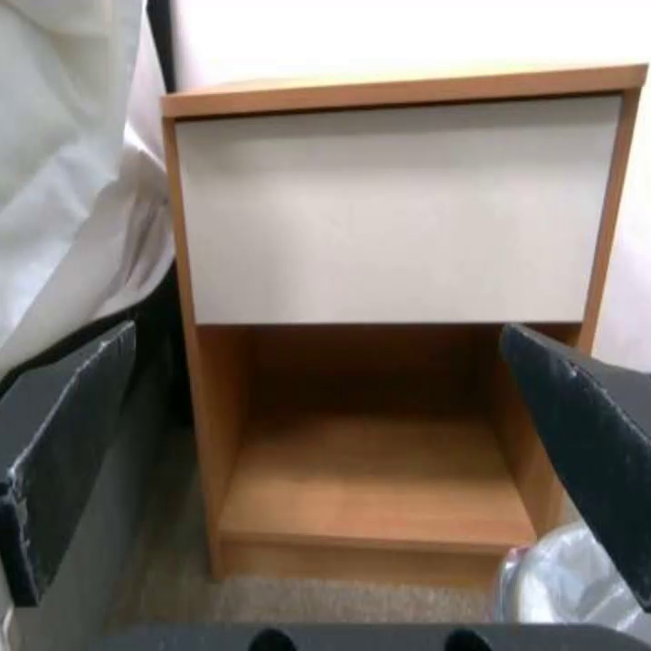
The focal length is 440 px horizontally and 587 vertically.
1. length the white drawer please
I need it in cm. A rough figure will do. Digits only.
35
